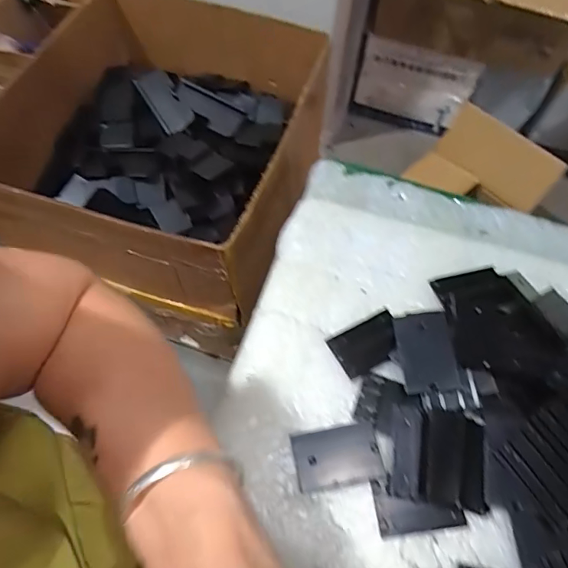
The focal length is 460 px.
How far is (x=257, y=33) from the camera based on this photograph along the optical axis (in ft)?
3.13

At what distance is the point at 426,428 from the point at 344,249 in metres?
0.15

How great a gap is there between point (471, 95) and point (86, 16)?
104.2 centimetres

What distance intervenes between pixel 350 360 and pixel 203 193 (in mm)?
705

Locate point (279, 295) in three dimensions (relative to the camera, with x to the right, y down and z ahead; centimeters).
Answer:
(-0.3, 0.9, 36.1)

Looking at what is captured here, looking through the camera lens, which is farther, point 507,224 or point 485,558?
point 507,224

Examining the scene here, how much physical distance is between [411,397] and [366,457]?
1.98 inches

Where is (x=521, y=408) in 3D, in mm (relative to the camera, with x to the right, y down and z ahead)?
(157, 82, 304)

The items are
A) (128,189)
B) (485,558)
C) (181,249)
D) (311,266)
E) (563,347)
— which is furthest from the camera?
(128,189)

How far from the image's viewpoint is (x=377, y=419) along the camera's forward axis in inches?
12.26

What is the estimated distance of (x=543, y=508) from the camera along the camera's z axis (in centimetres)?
27.8

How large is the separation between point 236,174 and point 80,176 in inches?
12.82

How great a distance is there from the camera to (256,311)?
0.35 metres

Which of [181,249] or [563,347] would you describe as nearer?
[563,347]

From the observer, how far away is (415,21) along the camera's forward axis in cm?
118.5

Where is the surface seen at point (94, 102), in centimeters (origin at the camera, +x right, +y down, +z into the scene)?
(-42.6, -40.7, 103.7)

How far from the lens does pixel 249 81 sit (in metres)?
1.07

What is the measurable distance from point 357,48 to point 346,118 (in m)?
0.25

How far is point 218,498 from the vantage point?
0.19 m

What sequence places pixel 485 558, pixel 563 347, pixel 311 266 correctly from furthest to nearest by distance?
1. pixel 311 266
2. pixel 563 347
3. pixel 485 558

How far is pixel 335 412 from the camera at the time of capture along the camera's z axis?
1.036 ft

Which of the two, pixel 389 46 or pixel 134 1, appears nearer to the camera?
pixel 134 1

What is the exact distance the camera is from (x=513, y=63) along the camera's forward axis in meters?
1.23
